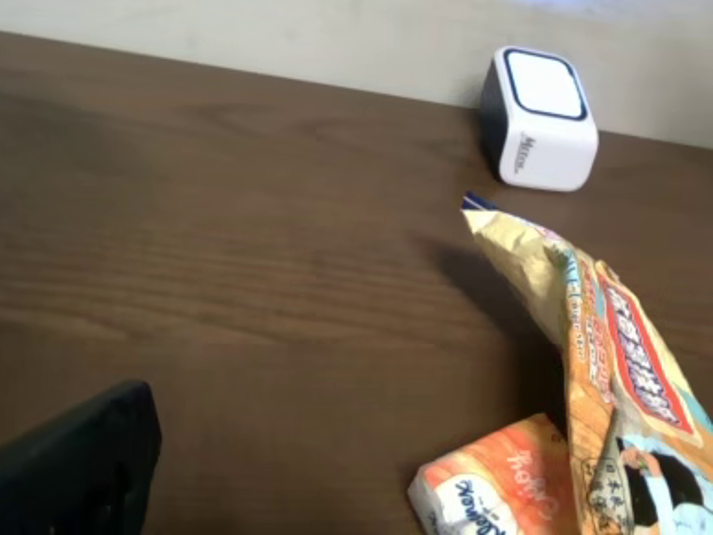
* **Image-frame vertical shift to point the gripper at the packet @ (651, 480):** down
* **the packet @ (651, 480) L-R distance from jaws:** 7.5 cm to the right
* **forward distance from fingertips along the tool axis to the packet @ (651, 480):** 7.3 cm
